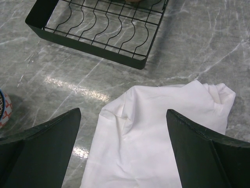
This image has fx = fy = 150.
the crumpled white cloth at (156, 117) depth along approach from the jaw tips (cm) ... 9
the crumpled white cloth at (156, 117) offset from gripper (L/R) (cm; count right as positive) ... +7
